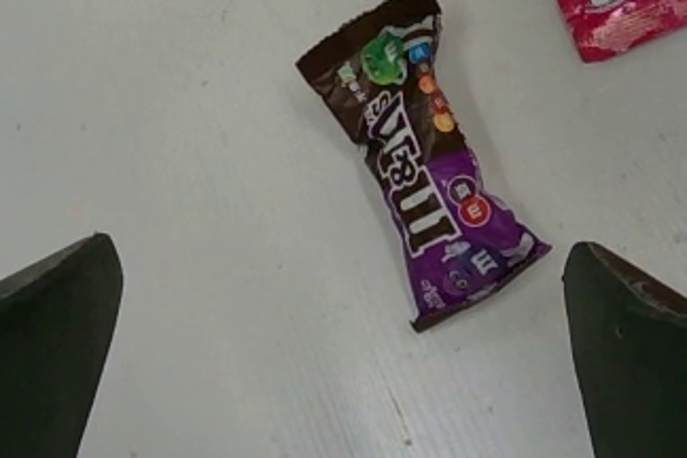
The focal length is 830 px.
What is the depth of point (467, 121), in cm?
34.9
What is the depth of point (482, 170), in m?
0.343
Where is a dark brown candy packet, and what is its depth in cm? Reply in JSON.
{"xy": [429, 189], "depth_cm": 31.4}
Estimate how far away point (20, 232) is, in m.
0.397
